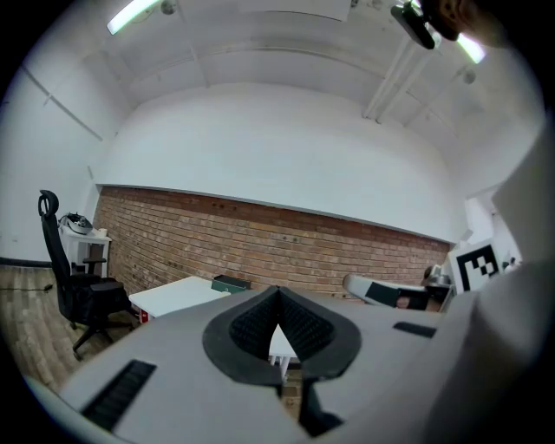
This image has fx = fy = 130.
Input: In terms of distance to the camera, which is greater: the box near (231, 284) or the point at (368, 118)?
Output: point at (368, 118)
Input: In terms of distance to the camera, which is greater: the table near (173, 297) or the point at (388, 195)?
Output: point at (388, 195)
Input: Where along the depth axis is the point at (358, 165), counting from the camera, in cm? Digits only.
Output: 104.6
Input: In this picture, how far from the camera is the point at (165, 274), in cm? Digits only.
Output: 94.8
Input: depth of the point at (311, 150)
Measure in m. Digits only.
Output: 1.050
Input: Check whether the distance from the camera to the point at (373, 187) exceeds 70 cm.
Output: Yes.
